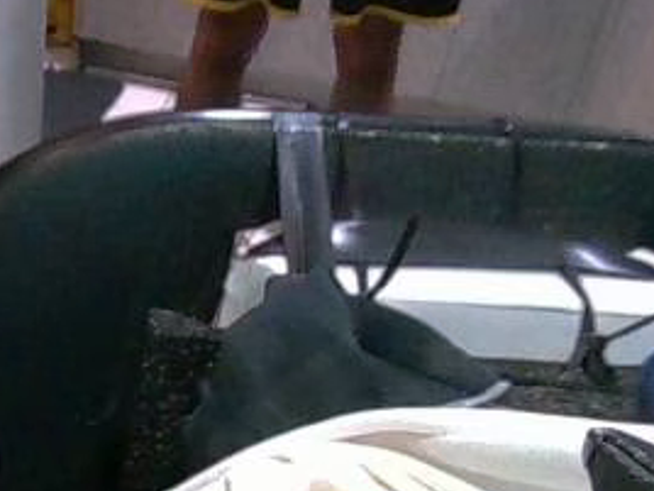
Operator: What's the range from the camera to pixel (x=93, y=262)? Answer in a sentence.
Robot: The camera sees pixel (x=93, y=262) at a depth of 32.5 centimetres.
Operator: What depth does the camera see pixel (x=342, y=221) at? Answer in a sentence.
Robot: In camera coordinates, pixel (x=342, y=221) has a depth of 33.2 centimetres.
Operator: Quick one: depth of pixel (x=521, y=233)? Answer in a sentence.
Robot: The distance between the camera and pixel (x=521, y=233) comes out to 36.5 centimetres.
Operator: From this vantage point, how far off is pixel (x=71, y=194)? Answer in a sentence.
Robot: The distance between the lens and pixel (x=71, y=194) is 32.7 centimetres.
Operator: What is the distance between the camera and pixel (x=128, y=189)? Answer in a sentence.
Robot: The depth of pixel (x=128, y=189) is 33.3 centimetres.
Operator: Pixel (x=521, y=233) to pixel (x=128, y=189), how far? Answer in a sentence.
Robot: The distance of pixel (x=521, y=233) from pixel (x=128, y=189) is about 13.9 centimetres.
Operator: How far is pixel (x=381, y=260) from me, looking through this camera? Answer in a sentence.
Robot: From where the picture was taken, pixel (x=381, y=260) is about 34.7 centimetres away.
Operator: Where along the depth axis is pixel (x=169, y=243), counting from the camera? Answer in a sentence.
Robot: Relative to the camera, pixel (x=169, y=243) sits at a depth of 33.3 centimetres.
